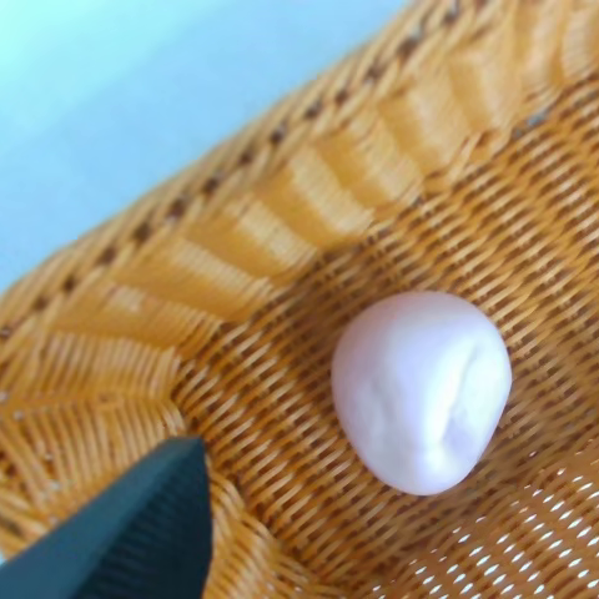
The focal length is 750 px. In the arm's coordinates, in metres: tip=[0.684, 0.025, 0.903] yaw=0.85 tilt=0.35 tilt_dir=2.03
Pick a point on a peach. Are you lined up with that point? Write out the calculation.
Peach: at (422, 391)
Where the gripper would land: (361, 367)
Gap right in the picture ≈ 0.019 m
Gap up in the picture ≈ -0.006 m
Picture right, in the arm's axes = (cos(yaw), sin(yaw)) = (cos(0.85), sin(0.85)) = (0.660, 0.751)
Picture up, in the arm's axes = (-sin(yaw), cos(yaw)) = (-0.751, 0.660)
Move = gap right * picture right + gap up * picture up = 0.019 * (0.660, 0.751) + (-0.006) * (-0.751, 0.660) = (0.017, 0.010) m
Target = tip + move = (0.684, 0.025) + (0.017, 0.010) = (0.701, 0.035) m
Length of the move = sqrt(0.017^2 + 0.010^2) = 0.01972 m
Lined up (within 0.02 m)? 0.01972 < 0.02, so yes
